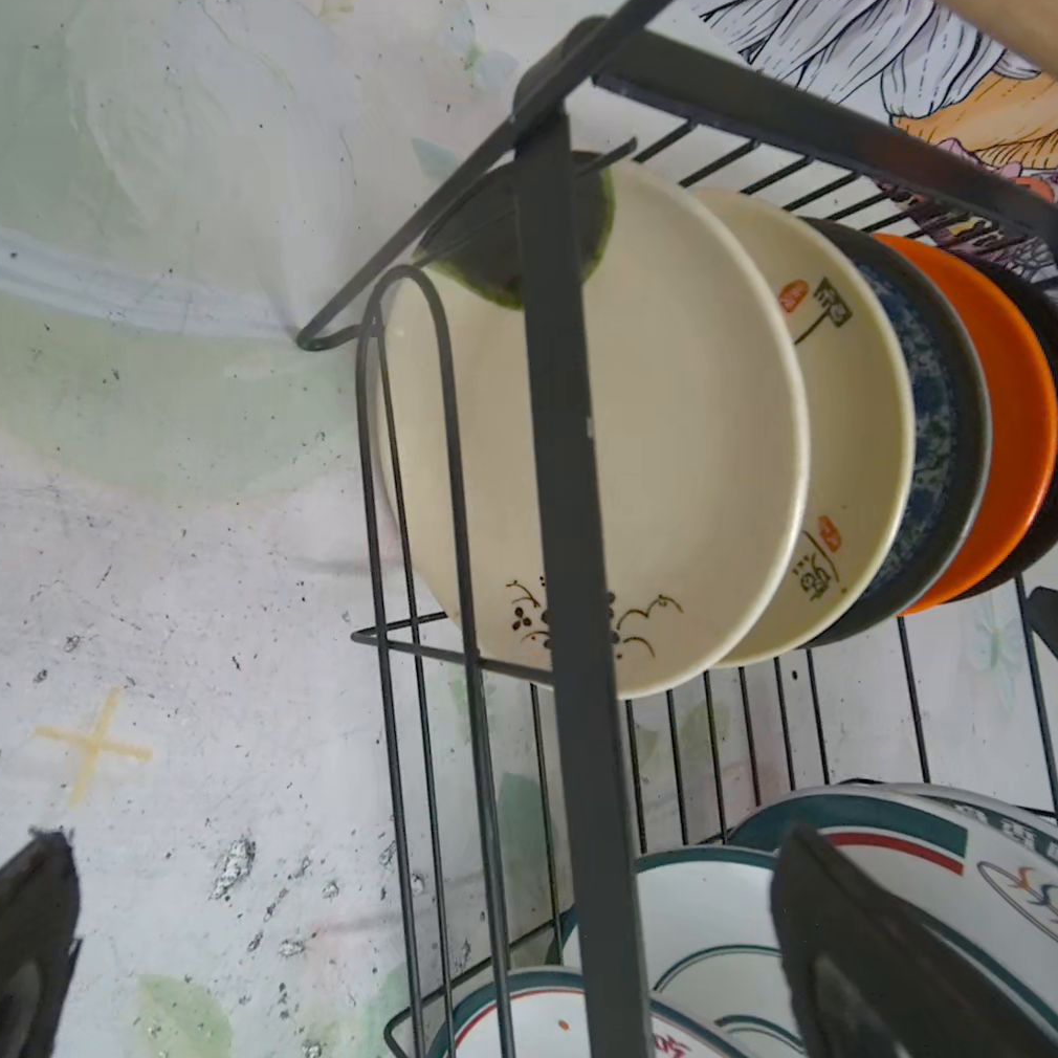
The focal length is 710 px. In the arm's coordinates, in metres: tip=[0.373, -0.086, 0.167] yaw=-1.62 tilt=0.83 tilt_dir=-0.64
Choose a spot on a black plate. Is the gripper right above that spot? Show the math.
Black plate: at (947, 380)
Where the gripper would land: (166, 732)
Gap right in the picture ~ 0.172 m
Gap up in the picture ~ 0.094 m
Picture right, in the arm's axes = (cos(yaw), sin(yaw)) = (cos(-1.62), sin(-1.62)) = (-0.049, -0.999)
Picture up, in the arm's axes = (-sin(yaw), cos(yaw)) = (0.999, -0.049)
Move = gap right * picture right + gap up * picture up = 0.172 * (-0.049, -0.999) + 0.094 * (0.999, -0.049) = (0.085, -0.176) m
New position = tip + move = (0.373, -0.086) + (0.085, -0.176) = (0.458, -0.262) m
Distance to move = sqrt(0.085**2 + (-0.176)**2) = 0.195 m
Lined up (within 0.02 m)? 0.195 >= 0.02, so no
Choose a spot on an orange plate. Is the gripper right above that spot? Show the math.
Orange plate: at (1010, 350)
Where the gripper would land: (166, 732)
Gap right in the picture ~ 0.202 m
Gap up in the picture ~ 0.106 m
Picture right, in the arm's axes = (cos(yaw), sin(yaw)) = (cos(-1.62), sin(-1.62)) = (-0.049, -0.999)
Picture up, in the arm's axes = (-sin(yaw), cos(yaw)) = (0.999, -0.049)
Move = gap right * picture right + gap up * picture up = 0.202 * (-0.049, -0.999) + 0.106 * (0.999, -0.049) = (0.096, -0.207) m
New position = tip + move = (0.373, -0.086) + (0.096, -0.207) = (0.469, -0.293) m
Distance to move = sqrt(0.096**2 + (-0.207)**2) = 0.228 m
Lined up (within 0.02 m)? 0.228 >= 0.02, so no
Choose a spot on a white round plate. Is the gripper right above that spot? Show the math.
White round plate: at (814, 315)
Where the gripper would land: (166, 732)
Gap right in the picture ~ 0.128 m
Gap up in the picture ~ 0.106 m
Picture right, in the arm's axes = (cos(yaw), sin(yaw)) = (cos(-1.62), sin(-1.62)) = (-0.049, -0.999)
Picture up, in the arm's axes = (-sin(yaw), cos(yaw)) = (0.999, -0.049)
Move = gap right * picture right + gap up * picture up = 0.128 * (-0.049, -0.999) + 0.106 * (0.999, -0.049) = (0.100, -0.133) m
New position = tip + move = (0.373, -0.086) + (0.100, -0.133) = (0.473, -0.219) m
Distance to move = sqrt(0.100**2 + (-0.133)**2) = 0.166 m
Lined up (within 0.02 m)? 0.166 >= 0.02, so no
